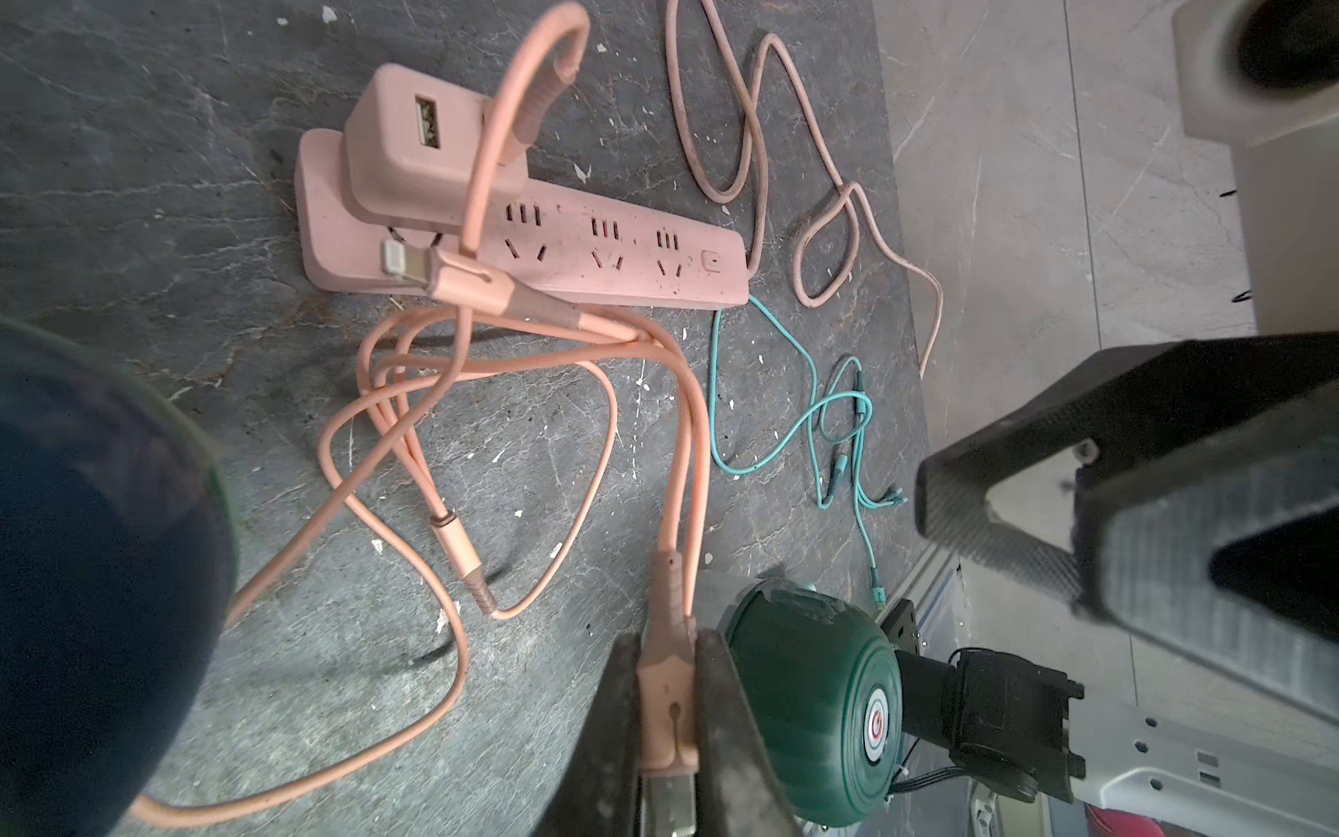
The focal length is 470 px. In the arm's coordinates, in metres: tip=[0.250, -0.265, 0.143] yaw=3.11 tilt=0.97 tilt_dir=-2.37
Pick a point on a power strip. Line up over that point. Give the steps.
Power strip: pixel (579, 246)
Spot straight below the gripper: (438, 579)
Gap right in the picture ~ 0.040 m
Gap up in the picture ~ 0.132 m
Picture right, in the arm's axes = (cos(yaw), sin(yaw)) = (cos(3.11), sin(3.11)) = (-1.000, 0.032)
Picture up, in the arm's axes = (-sin(yaw), cos(yaw)) = (-0.032, -1.000)
Move = gap right * picture right + gap up * picture up = 0.040 * (-1.000, 0.032) + 0.132 * (-0.032, -1.000) = (-0.044, -0.131) m
Target = tip + move = (0.250, -0.265) + (-0.044, -0.131) = (0.206, -0.396) m
Length of the move = sqrt((-0.044)**2 + (-0.131)**2) = 0.138 m
Lined up to begin with (within 0.02 m)? 0.138 >= 0.02, so no
